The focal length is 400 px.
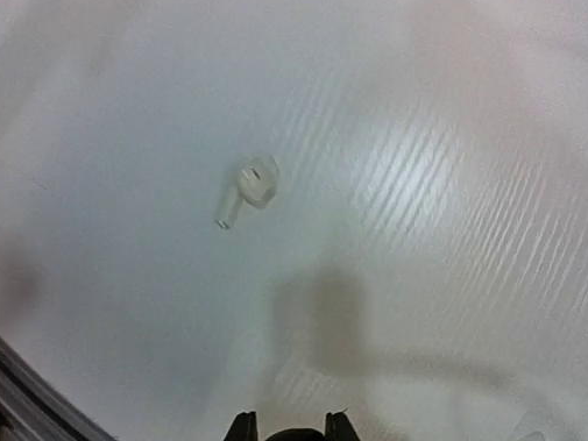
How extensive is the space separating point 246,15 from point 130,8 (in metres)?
0.071

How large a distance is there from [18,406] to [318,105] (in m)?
0.245

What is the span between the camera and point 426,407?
0.486 ft

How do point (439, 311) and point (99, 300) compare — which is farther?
point (99, 300)

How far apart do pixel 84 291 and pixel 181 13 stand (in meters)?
0.151

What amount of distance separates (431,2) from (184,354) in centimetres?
19.8

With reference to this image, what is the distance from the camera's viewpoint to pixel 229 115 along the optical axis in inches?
6.75

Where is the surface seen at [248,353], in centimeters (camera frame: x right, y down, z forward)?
(-1.9, 5.7, 16.3)

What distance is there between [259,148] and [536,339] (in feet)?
0.476

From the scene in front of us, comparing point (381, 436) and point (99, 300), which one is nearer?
point (381, 436)

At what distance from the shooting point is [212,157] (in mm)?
171

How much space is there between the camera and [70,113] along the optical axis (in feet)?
0.620

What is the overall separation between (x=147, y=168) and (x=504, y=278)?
166 mm

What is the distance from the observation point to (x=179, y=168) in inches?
6.85

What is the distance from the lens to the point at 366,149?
160mm

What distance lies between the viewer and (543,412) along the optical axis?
0.138 m

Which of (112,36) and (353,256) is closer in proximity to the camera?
(353,256)

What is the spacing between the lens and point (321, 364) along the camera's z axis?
0.157 meters

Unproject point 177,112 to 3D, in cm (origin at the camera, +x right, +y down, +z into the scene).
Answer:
(-5.4, -5.1, 17.6)

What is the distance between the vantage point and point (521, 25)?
0.493 feet

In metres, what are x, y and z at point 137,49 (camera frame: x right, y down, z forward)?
(-0.081, -0.090, 0.184)
